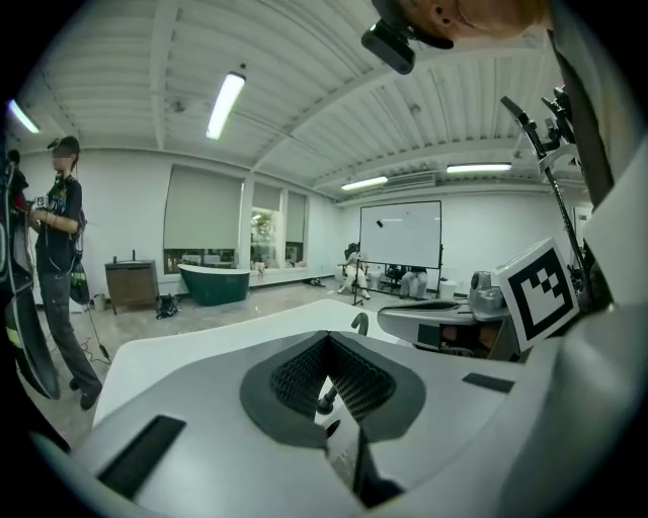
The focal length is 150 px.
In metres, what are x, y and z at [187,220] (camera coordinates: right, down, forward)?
(-2.682, -0.700, 2.317)

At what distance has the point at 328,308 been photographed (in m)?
1.29

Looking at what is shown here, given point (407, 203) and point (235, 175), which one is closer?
point (407, 203)

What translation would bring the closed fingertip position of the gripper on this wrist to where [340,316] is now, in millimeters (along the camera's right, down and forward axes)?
(109, 446, 1105)

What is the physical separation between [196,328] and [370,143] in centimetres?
386.2

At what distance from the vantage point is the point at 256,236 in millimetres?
3479

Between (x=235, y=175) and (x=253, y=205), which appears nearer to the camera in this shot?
(x=235, y=175)

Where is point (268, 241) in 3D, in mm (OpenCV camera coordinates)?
(-1468, -379, 3737)

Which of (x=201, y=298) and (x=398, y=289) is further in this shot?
(x=398, y=289)

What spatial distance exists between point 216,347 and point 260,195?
349.6 cm

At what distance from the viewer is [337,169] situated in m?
3.36

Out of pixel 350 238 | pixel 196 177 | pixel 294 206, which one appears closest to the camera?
pixel 196 177

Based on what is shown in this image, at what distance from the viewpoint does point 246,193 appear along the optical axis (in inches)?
121.13

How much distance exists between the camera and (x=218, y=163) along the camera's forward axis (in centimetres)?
249.5

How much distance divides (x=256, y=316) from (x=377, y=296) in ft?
8.07

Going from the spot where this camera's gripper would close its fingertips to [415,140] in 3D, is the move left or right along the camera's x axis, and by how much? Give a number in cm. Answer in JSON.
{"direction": "right", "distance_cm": 148.1}

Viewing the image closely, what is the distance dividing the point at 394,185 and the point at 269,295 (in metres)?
3.80

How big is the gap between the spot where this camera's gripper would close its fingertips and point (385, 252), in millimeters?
2285

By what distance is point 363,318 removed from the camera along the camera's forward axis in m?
0.42

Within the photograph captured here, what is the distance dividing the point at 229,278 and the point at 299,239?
7.879 ft

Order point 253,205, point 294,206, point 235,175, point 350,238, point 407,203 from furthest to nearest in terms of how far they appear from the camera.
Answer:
1. point 350,238
2. point 294,206
3. point 253,205
4. point 235,175
5. point 407,203

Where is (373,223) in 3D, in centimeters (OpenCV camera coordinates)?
(72.9, -52.0, 231.0)

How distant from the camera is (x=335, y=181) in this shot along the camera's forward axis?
3.60 m

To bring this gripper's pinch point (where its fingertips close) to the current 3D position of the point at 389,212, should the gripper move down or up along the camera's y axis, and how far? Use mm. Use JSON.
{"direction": "up", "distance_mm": 697}

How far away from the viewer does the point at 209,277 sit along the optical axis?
81.07 inches

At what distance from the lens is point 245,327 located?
31.36 inches

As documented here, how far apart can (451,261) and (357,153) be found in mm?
3299
